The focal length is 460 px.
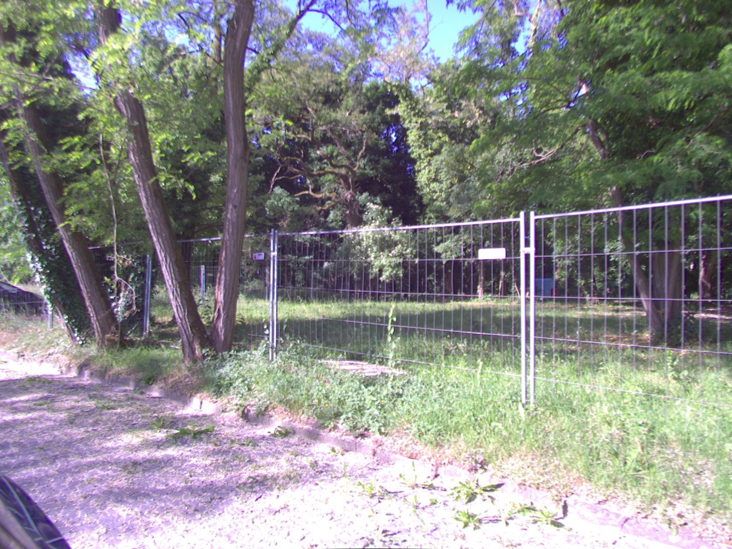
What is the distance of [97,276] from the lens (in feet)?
24.7

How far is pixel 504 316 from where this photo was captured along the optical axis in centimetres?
1464

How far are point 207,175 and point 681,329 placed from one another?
35.2ft

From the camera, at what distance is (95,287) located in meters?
7.41

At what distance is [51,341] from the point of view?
29.2ft

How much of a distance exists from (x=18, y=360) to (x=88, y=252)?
3128mm

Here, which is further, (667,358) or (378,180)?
(378,180)

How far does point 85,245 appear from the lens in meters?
7.33

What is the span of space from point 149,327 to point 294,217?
4.48 m

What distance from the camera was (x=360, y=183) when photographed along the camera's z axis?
34879mm

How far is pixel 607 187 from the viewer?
21.7ft

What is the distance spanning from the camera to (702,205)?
7014 mm

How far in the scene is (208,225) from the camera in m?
10.6

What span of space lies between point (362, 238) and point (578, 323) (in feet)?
46.7

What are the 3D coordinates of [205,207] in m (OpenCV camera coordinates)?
(-3.74, -1.53, 10.79)

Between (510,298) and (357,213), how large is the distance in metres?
10.5

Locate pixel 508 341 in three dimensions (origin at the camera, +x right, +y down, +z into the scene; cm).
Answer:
(276, 127, 876)

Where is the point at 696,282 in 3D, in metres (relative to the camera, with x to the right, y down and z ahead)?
(20.20, 0.46, 27.30)

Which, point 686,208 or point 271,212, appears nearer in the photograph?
point 686,208

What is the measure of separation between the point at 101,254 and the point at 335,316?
760 cm

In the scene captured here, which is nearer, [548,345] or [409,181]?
[548,345]

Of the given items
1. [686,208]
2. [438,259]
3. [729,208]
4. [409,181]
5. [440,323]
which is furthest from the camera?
[409,181]

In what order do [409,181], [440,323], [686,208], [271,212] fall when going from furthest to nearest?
1. [409,181]
2. [271,212]
3. [440,323]
4. [686,208]
